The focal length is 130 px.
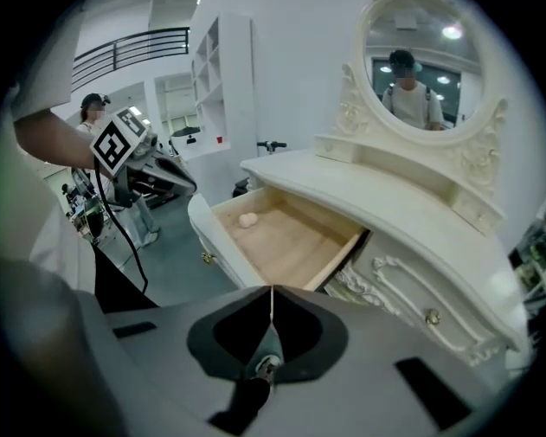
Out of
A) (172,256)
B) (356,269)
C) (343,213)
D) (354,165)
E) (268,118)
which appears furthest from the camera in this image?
(172,256)

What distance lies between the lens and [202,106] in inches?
40.86

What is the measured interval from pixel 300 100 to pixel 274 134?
0.301 metres

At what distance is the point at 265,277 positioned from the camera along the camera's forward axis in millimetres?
260

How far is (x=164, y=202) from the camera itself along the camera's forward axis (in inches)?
73.78

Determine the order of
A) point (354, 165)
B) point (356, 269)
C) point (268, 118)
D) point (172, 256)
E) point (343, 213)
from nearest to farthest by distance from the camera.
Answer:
1. point (343, 213)
2. point (356, 269)
3. point (354, 165)
4. point (268, 118)
5. point (172, 256)

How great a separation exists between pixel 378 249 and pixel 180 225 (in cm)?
180.5

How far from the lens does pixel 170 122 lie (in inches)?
117.55

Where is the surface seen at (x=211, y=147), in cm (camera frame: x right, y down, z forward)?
(-57.6, -66.7, 107.8)

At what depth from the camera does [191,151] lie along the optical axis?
1045 millimetres

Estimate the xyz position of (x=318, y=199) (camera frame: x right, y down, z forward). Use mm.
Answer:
(95, -39, 260)

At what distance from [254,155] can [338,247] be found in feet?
3.407

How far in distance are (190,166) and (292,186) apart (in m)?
0.850

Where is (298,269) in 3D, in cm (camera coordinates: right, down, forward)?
(5.5, 11.1, 27.0)

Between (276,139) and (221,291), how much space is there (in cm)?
114.1

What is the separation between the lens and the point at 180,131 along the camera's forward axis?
1652mm

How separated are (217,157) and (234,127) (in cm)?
25.5

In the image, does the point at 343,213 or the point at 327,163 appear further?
the point at 327,163

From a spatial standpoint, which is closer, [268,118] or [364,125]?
[364,125]

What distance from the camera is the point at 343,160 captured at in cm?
44.1

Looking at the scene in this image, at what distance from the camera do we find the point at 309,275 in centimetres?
25.6

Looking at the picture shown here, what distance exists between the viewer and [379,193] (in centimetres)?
25.0
